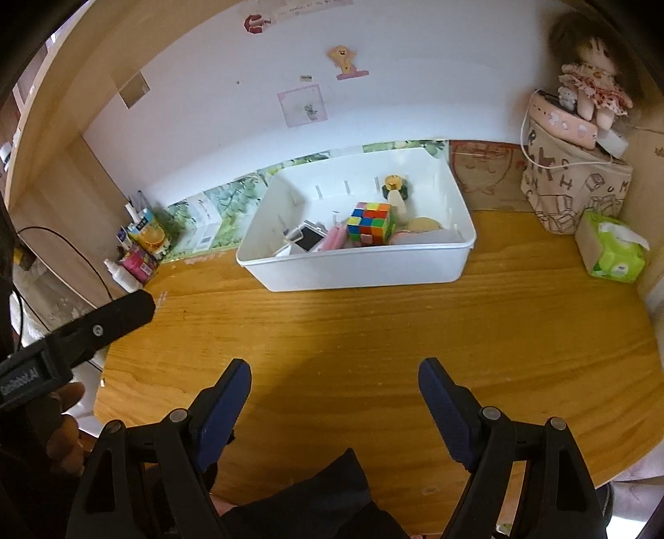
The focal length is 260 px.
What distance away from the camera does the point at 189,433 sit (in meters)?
0.06

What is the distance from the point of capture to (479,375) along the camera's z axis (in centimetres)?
25.6

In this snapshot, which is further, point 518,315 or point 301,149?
point 301,149

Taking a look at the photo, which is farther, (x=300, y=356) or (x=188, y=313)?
(x=188, y=313)

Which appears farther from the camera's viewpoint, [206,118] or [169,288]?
[169,288]

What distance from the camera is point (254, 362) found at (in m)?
0.34

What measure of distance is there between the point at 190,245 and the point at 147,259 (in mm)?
136

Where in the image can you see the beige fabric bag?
(577, 186)

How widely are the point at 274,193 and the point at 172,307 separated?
318mm

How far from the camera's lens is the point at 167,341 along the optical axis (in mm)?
413

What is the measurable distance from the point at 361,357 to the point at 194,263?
0.44 metres

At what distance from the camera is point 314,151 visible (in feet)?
1.39

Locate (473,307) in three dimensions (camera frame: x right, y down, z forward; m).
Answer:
(0.181, 0.018, 0.304)

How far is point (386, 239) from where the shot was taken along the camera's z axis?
0.37 m

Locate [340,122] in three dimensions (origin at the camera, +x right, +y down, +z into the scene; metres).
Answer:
(0.006, -0.293, 0.369)

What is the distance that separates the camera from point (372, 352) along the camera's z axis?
31.0cm

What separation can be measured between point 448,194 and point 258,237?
313mm

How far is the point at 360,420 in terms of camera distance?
0.875 ft
